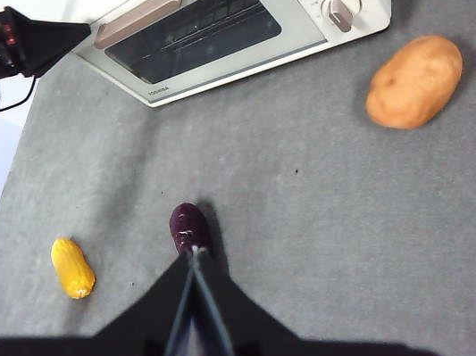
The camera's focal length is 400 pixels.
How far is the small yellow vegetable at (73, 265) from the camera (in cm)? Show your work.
True size ≈ 4.7 cm
Opposite edges: (57, 273), (86, 261)
Size in pixels = √((86 - 57)² + (273 - 261)²) = 31 px
Distance = focal length · true size / size in pixels = 400 · 4.7 / 31 = 60.6 cm
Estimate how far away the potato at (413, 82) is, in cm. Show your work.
True size ≈ 6.5 cm
Opposite edges: (390, 59), (441, 110)
Size in pixels = √((441 - 390)² + (110 - 59)²) = 72 px
Distance = focal length · true size / size in pixels = 400 · 6.5 / 72 = 36.1 cm
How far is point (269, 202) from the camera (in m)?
0.468
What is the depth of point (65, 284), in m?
0.600
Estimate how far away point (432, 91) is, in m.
0.349
